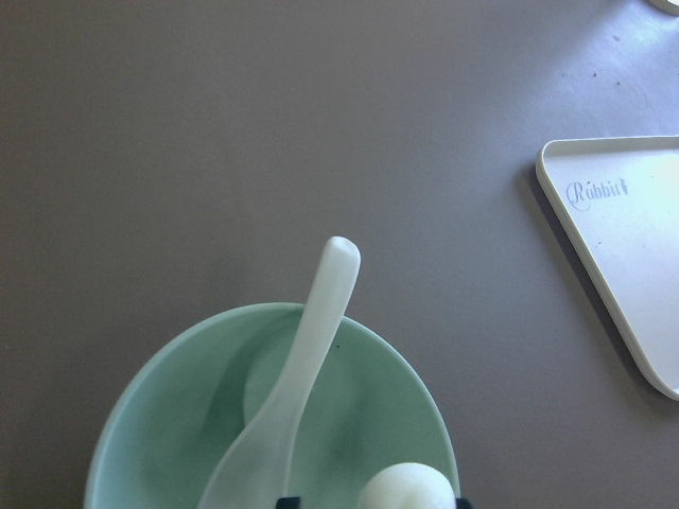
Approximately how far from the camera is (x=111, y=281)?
23.0 centimetres

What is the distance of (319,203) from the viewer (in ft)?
0.979

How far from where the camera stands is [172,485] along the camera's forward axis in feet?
0.636

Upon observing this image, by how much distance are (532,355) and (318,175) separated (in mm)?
176

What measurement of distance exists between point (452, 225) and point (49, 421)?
0.831 ft

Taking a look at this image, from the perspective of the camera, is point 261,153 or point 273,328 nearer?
point 273,328

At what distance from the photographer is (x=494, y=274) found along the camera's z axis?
0.331m

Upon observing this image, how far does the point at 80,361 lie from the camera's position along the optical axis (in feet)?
0.689

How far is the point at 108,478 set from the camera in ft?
0.548

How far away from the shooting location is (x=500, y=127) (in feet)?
1.341

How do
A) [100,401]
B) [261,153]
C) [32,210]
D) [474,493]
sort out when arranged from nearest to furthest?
[100,401] → [32,210] → [474,493] → [261,153]

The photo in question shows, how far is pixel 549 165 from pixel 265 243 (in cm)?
26.3

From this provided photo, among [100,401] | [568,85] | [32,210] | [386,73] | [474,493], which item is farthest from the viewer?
[568,85]

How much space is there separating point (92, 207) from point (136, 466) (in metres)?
0.127

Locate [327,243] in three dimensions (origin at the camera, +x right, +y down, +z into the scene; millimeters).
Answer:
(-7, -7, 261)

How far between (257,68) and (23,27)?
0.133m

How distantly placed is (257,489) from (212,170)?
0.167 m

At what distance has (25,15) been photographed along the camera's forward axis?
0.902ft

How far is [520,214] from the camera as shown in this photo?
37.0 centimetres

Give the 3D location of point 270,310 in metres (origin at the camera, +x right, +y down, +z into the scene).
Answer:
(-0.030, 0.023, 0.211)

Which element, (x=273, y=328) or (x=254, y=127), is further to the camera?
(x=254, y=127)

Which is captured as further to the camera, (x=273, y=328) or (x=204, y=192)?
(x=204, y=192)

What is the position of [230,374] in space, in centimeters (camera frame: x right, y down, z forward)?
(-4.7, 5.1, 21.5)
